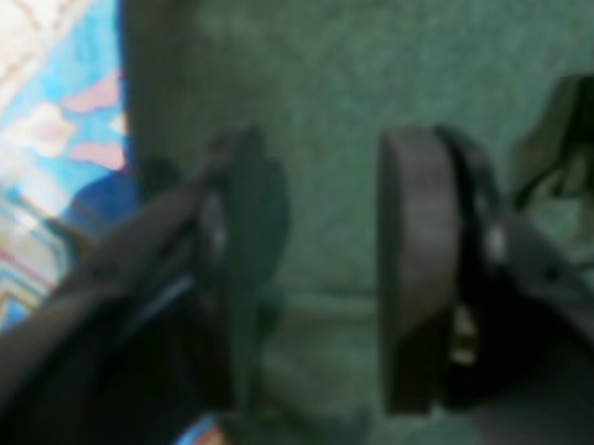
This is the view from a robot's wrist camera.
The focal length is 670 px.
Question: what depth is pixel [62, 350] at
Answer: Maybe 7.3 centimetres.

Question: does pixel [472, 51] exceed 10 centimetres in distance from the camera
Yes or no?
Answer: Yes.

Question: Next, the distance between pixel [51, 247] and pixel [573, 417].
Answer: It's about 14.4 centimetres.

Question: What distance separates pixel [339, 313] from the camera?
Answer: Its depth is about 18.8 centimetres.

